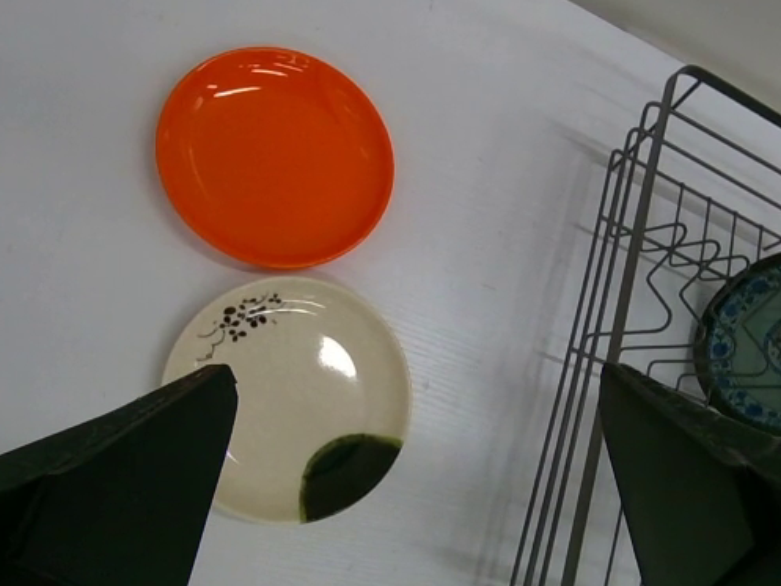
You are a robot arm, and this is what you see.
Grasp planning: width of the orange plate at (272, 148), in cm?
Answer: 15.2 cm
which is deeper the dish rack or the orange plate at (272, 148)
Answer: the dish rack
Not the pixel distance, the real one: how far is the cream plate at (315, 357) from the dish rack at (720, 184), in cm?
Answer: Estimated: 39.9 cm.
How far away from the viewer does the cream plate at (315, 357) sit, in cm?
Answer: The camera is 39.8 cm from the cream plate at (315, 357).
